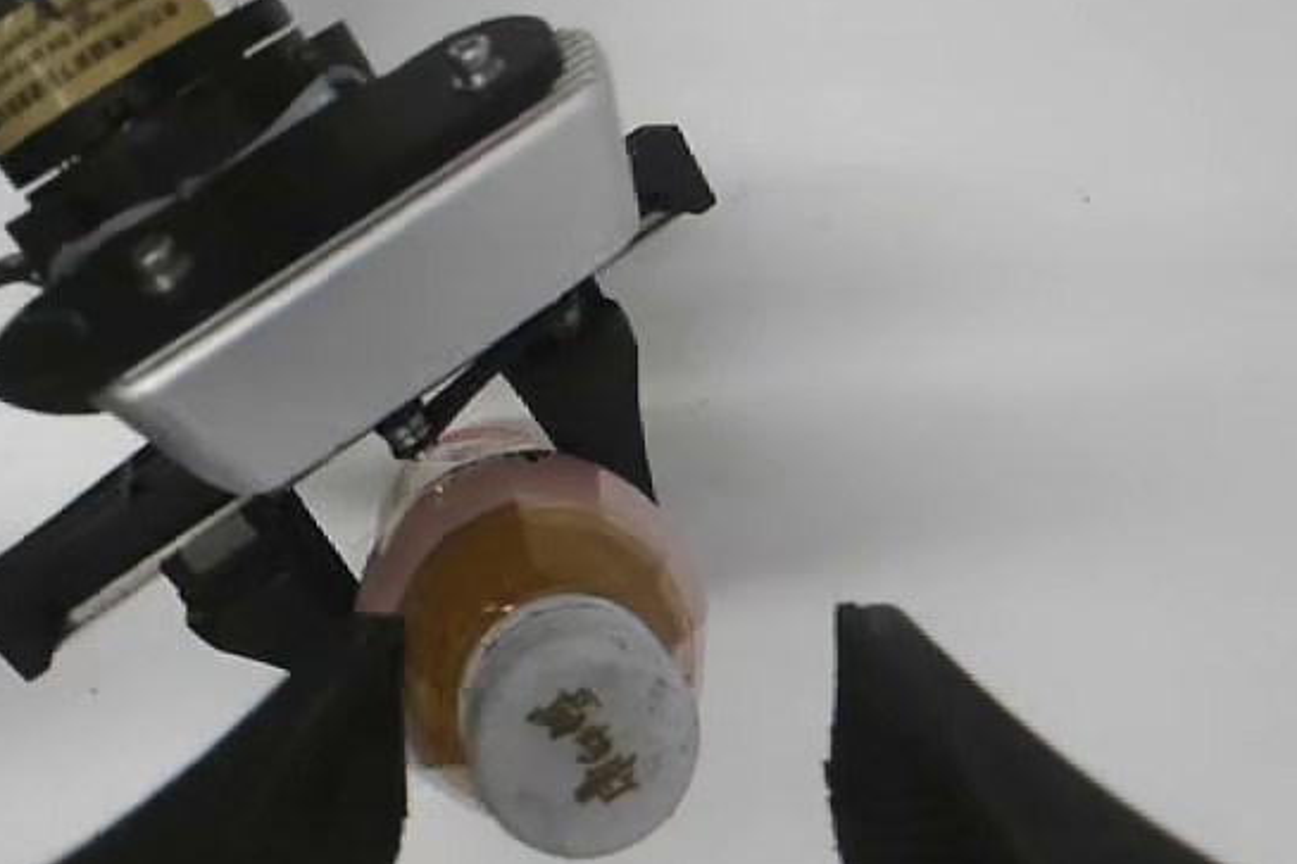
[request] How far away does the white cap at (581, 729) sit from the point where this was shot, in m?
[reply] 0.12 m.
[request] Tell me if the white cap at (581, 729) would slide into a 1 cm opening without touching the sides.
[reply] Nope.
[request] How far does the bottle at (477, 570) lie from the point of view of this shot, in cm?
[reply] 15 cm.
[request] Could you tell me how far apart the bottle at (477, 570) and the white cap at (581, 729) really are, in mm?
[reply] 36 mm.
